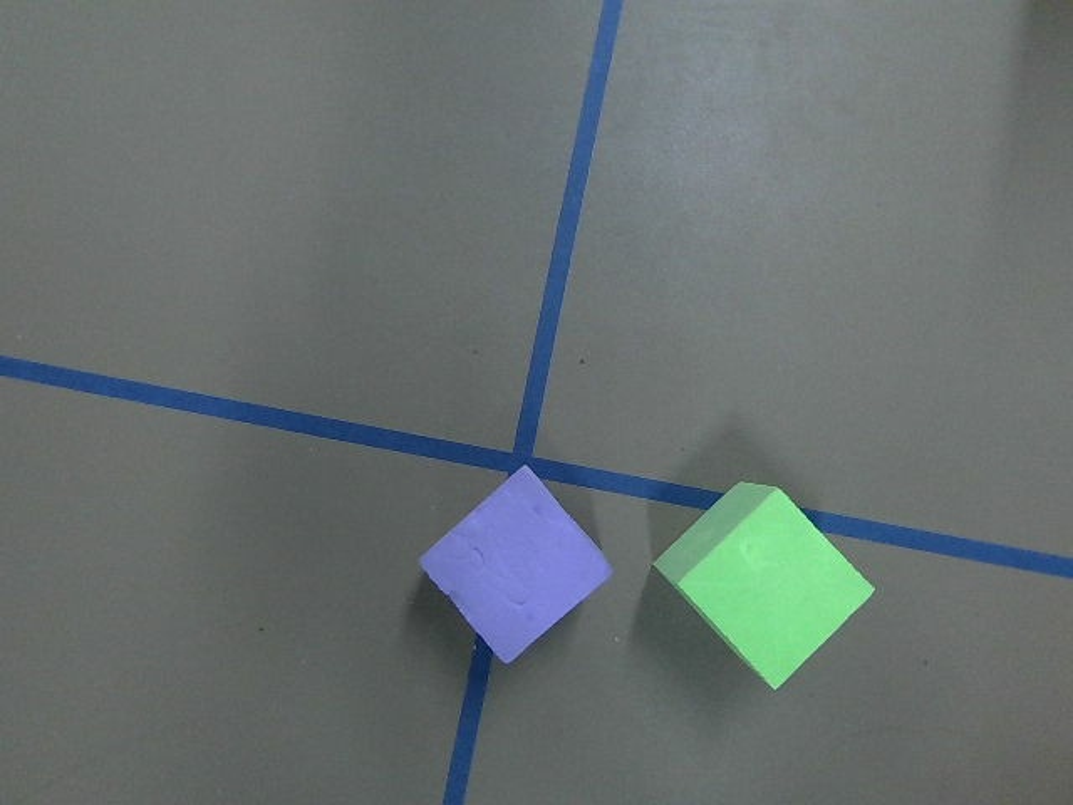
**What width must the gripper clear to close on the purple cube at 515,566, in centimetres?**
I'd say 6.0cm.

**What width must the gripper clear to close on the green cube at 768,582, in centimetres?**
I'd say 7.7cm.

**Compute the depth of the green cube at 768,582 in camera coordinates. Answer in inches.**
That's 12.8in.

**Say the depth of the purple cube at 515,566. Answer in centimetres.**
Around 32.7cm.

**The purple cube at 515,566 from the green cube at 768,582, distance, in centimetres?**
Roughly 10.7cm.

